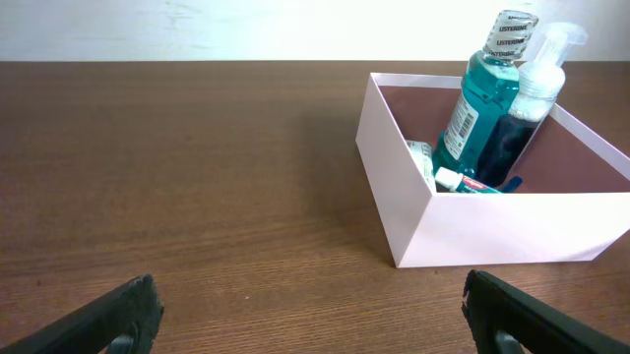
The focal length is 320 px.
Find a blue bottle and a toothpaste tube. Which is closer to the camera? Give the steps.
Blue bottle: pixel (490, 78), depth ≈ 28.3 cm
Toothpaste tube: pixel (460, 183), depth ≈ 31.9 cm
Compare the depths: 28.3 < 31.9
Answer: blue bottle
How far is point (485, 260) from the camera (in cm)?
27.8
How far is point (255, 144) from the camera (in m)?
0.394
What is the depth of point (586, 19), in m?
0.673
